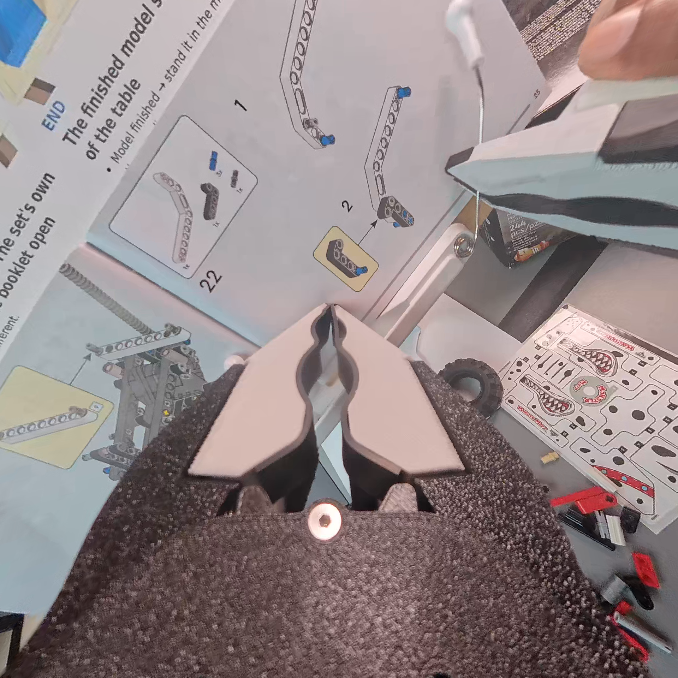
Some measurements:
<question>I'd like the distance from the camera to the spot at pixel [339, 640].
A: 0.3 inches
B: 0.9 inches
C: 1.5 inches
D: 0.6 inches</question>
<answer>C</answer>
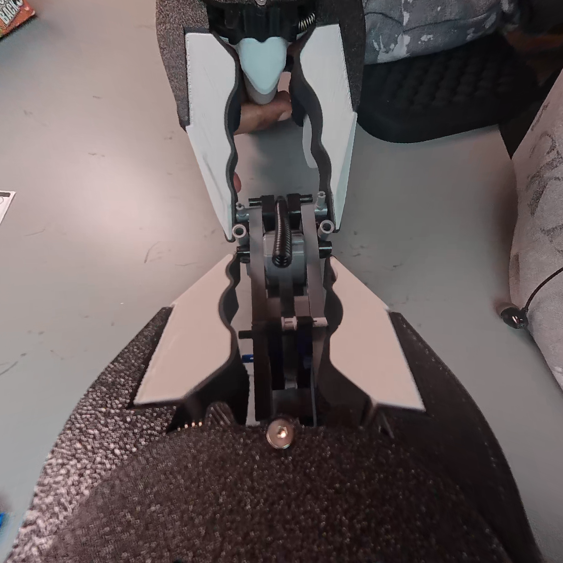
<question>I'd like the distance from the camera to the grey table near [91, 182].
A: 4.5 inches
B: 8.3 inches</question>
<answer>B</answer>
